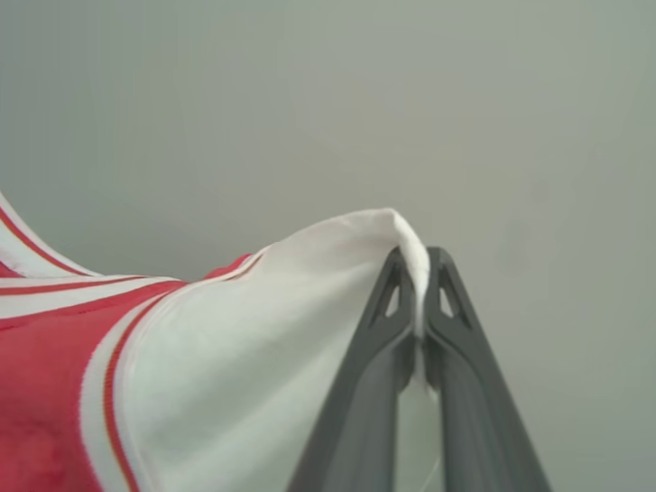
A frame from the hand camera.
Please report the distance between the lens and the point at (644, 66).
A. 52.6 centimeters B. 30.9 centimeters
B
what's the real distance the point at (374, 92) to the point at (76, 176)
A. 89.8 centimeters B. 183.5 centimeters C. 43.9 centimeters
C
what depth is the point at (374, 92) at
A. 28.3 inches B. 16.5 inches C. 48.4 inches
B
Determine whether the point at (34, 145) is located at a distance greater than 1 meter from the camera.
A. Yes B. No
B
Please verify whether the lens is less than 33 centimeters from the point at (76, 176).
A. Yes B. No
B
